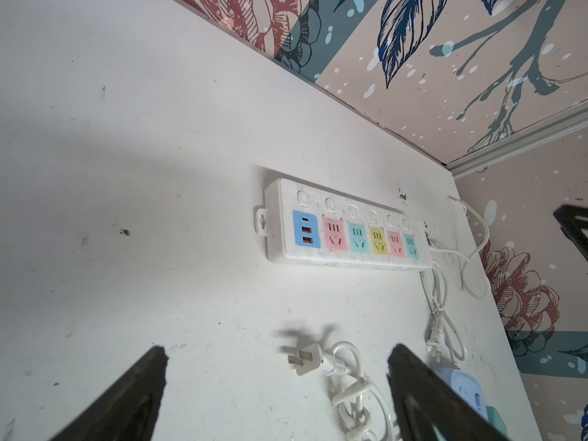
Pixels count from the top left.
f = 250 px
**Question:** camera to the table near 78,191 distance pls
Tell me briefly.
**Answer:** Maybe 16.1 cm.

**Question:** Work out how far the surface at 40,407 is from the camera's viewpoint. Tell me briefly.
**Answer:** 12.5 cm.

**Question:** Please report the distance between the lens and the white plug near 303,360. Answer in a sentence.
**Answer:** That's 22.1 cm.

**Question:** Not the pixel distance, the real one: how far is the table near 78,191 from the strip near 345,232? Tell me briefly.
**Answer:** About 25.0 cm apart.

